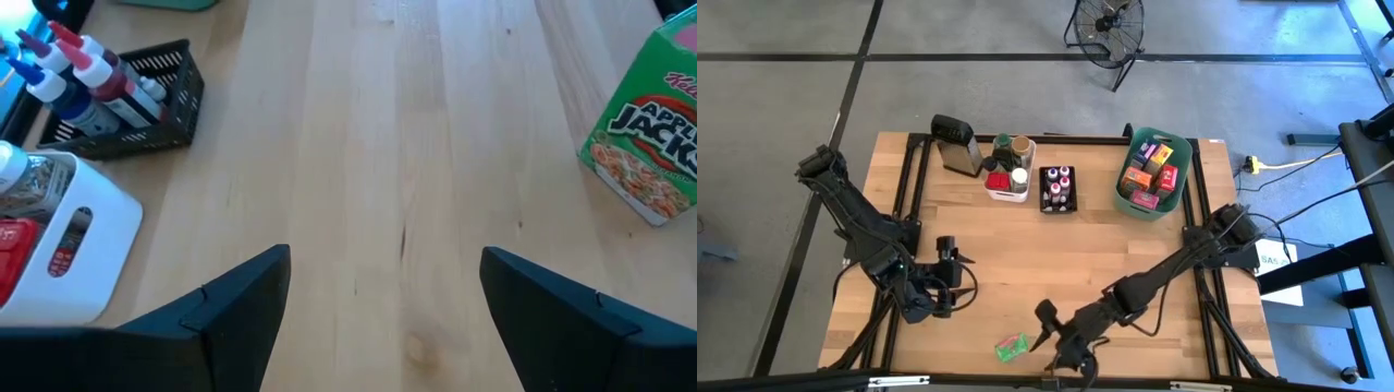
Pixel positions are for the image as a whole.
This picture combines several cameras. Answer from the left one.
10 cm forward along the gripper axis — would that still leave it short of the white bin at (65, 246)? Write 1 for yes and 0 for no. 1
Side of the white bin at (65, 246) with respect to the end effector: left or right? left
